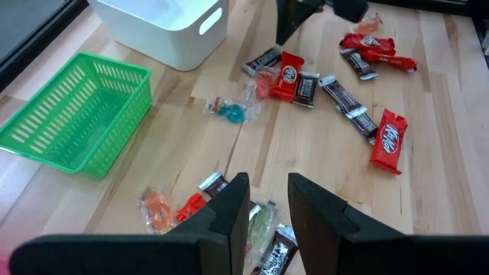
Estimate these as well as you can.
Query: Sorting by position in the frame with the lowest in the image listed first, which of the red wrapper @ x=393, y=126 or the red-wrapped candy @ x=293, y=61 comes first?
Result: the red wrapper
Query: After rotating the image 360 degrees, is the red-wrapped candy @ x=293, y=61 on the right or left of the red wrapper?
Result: left
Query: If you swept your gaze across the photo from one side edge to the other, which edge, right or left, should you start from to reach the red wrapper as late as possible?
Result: left
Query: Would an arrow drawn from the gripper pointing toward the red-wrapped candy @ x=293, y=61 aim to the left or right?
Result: right
